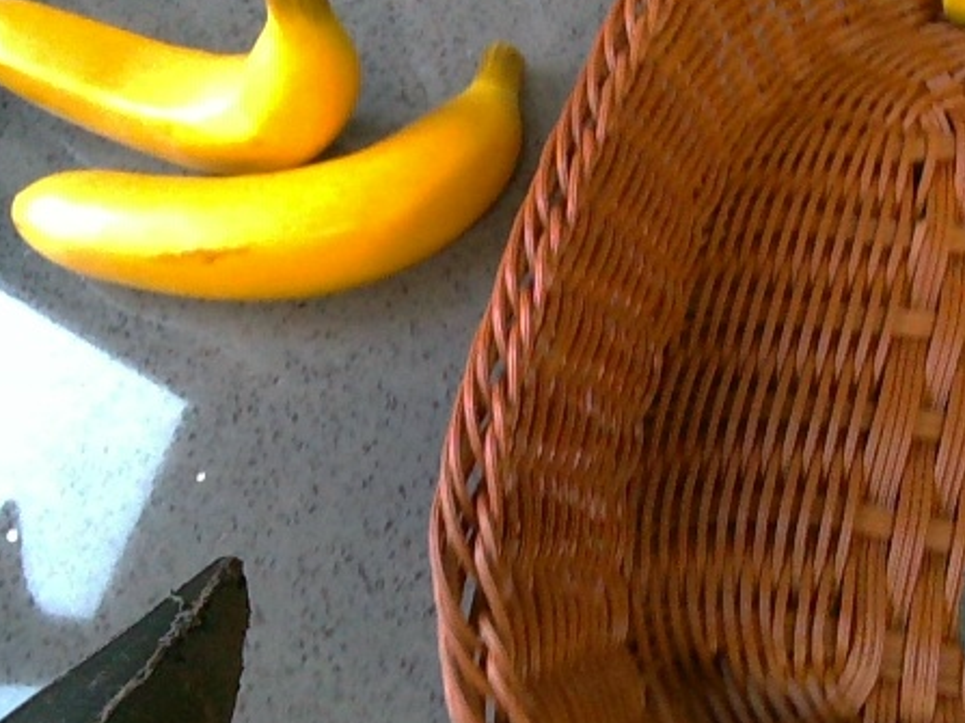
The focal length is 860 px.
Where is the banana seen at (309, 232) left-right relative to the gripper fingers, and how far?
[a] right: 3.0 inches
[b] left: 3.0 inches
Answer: b
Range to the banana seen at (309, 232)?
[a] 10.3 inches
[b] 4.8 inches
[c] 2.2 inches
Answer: a
